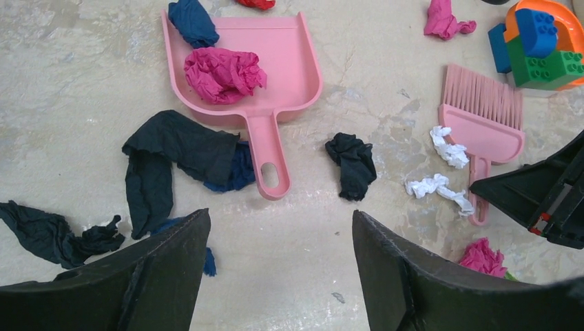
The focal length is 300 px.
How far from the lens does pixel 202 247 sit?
0.443ft

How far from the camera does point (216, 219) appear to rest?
259 mm

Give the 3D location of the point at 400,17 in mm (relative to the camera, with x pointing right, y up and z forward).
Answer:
(133, 192, 375)

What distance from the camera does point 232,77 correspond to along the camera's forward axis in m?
0.254

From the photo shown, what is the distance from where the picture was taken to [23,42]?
24.9cm

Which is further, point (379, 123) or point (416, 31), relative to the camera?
point (416, 31)

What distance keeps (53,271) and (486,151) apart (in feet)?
1.481

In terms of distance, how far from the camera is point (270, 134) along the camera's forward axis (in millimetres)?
261

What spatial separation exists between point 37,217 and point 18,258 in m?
0.033

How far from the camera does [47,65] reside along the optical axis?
0.250 metres

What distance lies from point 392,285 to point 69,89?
0.294 m

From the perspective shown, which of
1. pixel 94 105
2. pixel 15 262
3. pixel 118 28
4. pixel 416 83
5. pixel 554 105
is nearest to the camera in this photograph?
pixel 15 262

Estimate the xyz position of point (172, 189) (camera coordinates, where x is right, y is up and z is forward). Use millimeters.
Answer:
(-107, -19, 255)

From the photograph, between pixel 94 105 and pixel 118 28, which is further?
pixel 118 28

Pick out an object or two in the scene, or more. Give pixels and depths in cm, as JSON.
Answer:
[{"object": "bench", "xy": [68, 83], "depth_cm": 25.2}, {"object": "dustpan", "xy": [289, 54], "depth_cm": 31.7}]

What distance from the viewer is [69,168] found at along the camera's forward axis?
0.237m

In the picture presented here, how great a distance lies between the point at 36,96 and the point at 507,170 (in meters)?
0.499

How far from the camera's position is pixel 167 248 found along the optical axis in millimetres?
98
